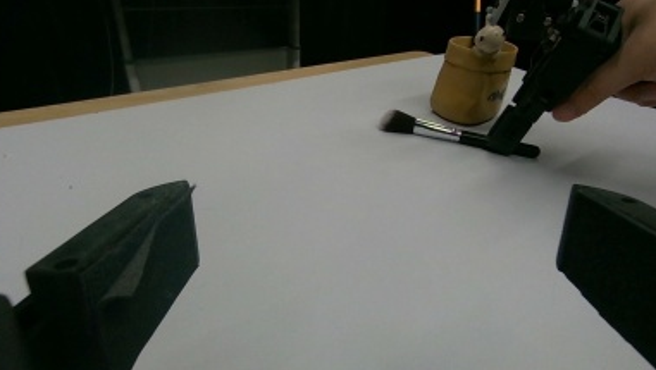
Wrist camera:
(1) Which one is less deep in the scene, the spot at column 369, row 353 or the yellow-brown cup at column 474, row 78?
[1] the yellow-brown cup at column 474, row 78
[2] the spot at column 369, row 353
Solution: [2]
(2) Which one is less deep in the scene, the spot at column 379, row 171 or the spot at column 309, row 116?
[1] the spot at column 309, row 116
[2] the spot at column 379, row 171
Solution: [2]
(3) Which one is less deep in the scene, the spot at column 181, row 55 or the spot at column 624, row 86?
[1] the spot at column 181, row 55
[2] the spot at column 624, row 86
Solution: [2]
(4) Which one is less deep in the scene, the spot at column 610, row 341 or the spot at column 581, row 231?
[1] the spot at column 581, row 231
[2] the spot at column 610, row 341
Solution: [1]
